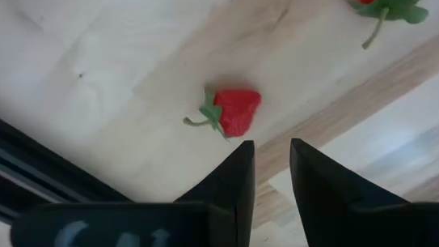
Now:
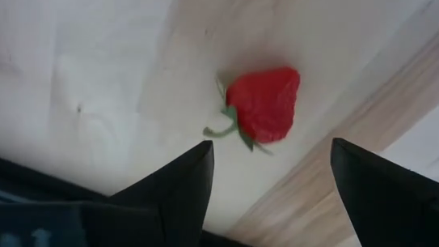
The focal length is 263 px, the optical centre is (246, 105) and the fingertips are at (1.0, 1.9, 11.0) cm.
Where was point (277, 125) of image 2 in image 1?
[241, 126]
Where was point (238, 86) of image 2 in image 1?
[224, 95]
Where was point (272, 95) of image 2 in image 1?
[245, 105]
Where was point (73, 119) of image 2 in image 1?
[70, 81]
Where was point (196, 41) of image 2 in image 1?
[199, 58]
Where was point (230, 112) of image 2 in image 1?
[214, 110]
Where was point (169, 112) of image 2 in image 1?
[159, 100]
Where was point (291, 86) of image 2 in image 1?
[255, 104]
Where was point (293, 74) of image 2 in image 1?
[258, 97]
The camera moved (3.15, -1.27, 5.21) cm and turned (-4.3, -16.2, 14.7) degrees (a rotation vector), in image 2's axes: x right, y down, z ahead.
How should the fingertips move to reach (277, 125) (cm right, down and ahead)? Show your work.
Same point in image 1: (241, 126)
Lens distortion: small
With the camera's turn undone = (241, 126) rotated by (4.3, 16.2, -14.7) degrees = (319, 98)
Disparity in x = 319 - 277 = 42 px
Pixels from centre = 319 - 246 = 73 px
Depth = (focal length * move right - pixels from centre * move ahead) / disparity = (263 * 3.15 - 73 * 5.21) / 42 = (828.45 - 380.33) / 42 = 448.12 / 42 = 10.7 cm
Right of the camera = (x - centre x) * depth / focal length = (277 - 246) * 10.7 / 263 = 1.3 cm
Down from the camera = (y - centre y) * depth / focal length = (125 - 105) * 10.7 / 263 = 0.8 cm
From the fingertips = (right, down, depth) - fingertips = (1.3, 0.8, 10.7) - (1.0, 1.9, 11.0) = (0.3, -1.1, -0.3) cm
Is that point where the fingertips would close? maybe
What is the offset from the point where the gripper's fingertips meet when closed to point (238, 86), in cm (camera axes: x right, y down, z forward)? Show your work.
Same point in image 1: (224, 95)
Lens distortion: small
With the camera's turn undone = (224, 95) rotated by (4.3, 16.2, -14.7) degrees = (294, 71)
Disparity in x = 294 - 238 = 56 px
Pixels from centre = 294 - 246 = 48 px
Depth = (focal length * move right - pixels from centre * move ahead) / disparity = (263 * 3.15 - 48 * 5.21) / 56 = (828.45 - 250.08) / 56 = 578.37 / 56 = 10.3 cm
Right of the camera = (x - centre x) * depth / focal length = (238 - 246) * 10.3 / 263 = -0.3 cm
Down from the camera = (y - centre y) * depth / focal length = (86 - 105) * 10.3 / 263 = -0.7 cm
From the fingertips = (right, down, depth) - fingertips = (-0.3, -0.7, 10.3) - (1.0, 1.9, 11.0) = (-1.3, -2.6, -0.7) cm
Is that point where the fingertips would close? no
